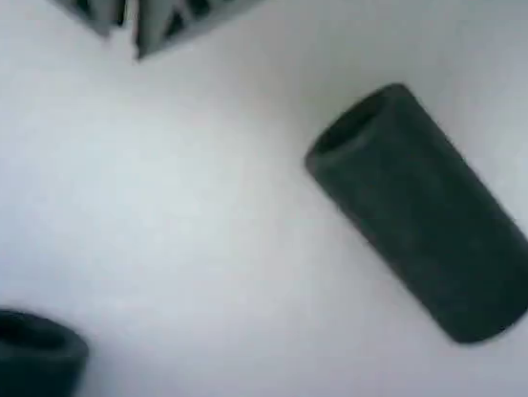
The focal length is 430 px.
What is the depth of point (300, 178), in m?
0.071
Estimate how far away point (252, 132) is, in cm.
6.9
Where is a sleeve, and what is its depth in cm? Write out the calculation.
Location: (426, 212)
Endpoints: (343, 112), (515, 322)
Size in the image = sqrt((515 - 343)**2 + (322 - 112)**2) = 271 px
Real size ~ 4.2 cm
Distance = focal length * real size / size in the image = 430 * 4.2 / 271 = 6.7 cm
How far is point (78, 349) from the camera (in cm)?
6.7
